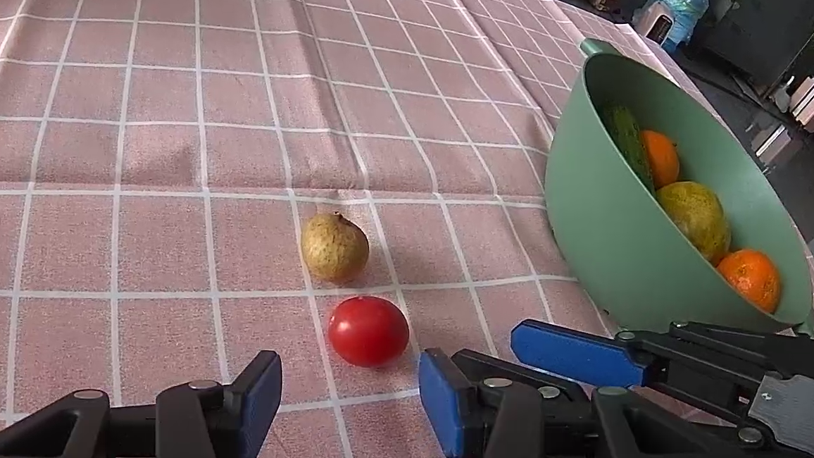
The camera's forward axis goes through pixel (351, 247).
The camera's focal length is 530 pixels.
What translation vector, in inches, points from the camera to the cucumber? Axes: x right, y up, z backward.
(6.5, 2.4, -11.1)

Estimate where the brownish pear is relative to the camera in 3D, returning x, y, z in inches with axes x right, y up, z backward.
(-0.2, -0.2, -7.8)

